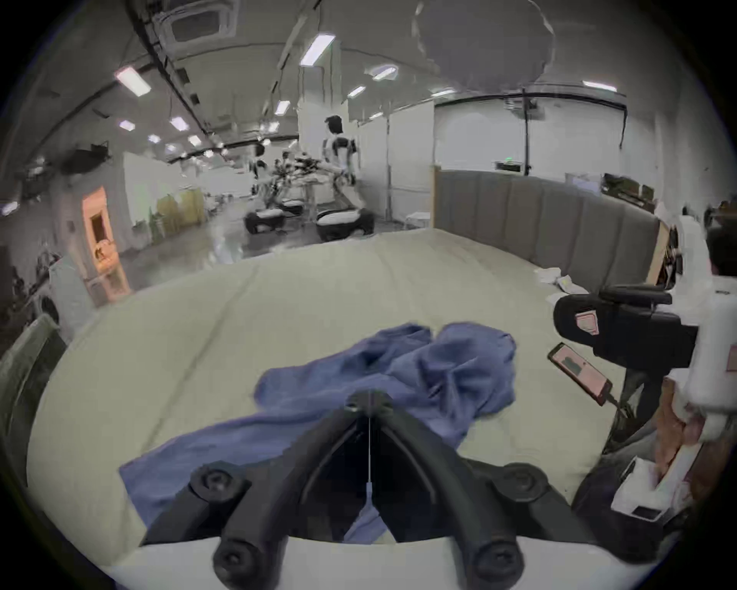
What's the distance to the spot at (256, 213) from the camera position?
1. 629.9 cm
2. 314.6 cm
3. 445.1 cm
2
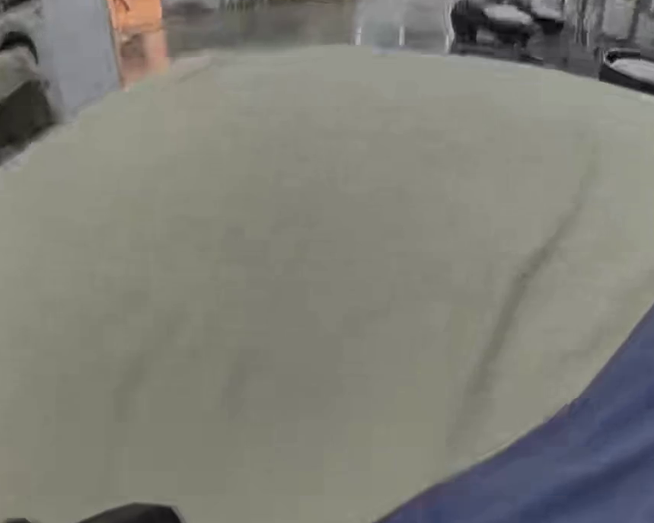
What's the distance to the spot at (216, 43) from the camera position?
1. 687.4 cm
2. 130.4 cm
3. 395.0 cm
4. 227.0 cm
3
